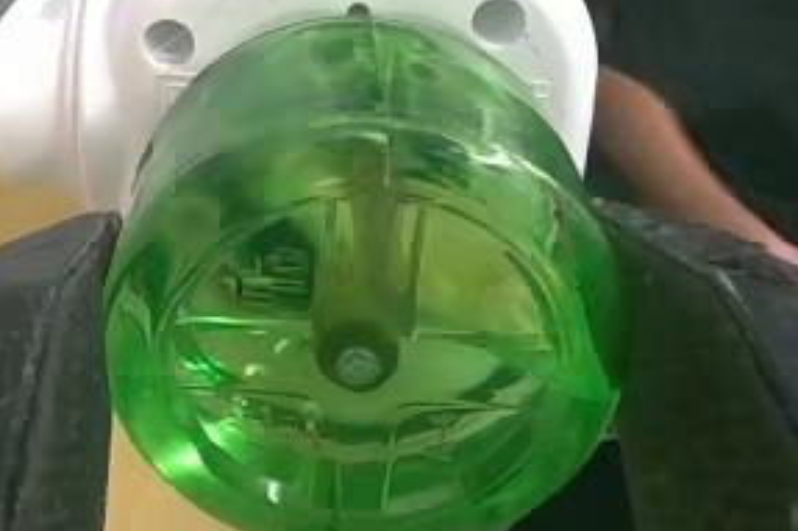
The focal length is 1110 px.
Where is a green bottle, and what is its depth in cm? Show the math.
Position in the image: (365, 318)
Edge pixels: (109, 286), (615, 286)
Span in the image = 615 − 109 = 506 px
True span ≈ 4.0 cm
Depth = focal length × true span ÷ span in the image = 1110 × 4.0 ÷ 506 = 8.8 cm
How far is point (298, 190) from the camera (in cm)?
8.5
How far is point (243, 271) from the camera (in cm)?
8.7
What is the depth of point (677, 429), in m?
0.08
